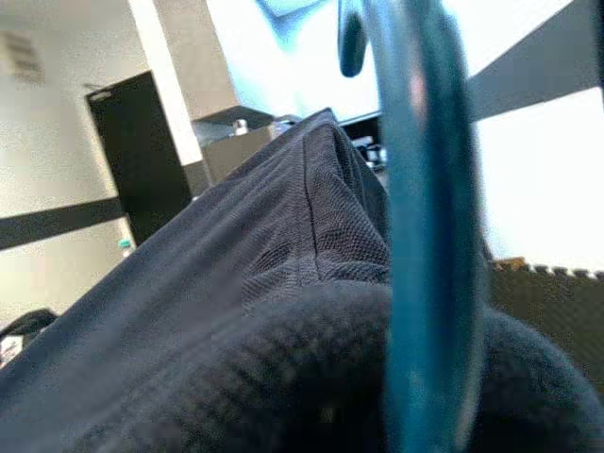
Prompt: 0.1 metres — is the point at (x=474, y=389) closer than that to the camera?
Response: yes

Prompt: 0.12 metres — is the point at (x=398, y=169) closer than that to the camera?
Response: yes

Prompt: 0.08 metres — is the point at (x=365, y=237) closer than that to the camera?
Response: no

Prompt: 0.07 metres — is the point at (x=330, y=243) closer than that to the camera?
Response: no

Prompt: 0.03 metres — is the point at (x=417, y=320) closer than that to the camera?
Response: no

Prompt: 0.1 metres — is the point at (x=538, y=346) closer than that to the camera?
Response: yes

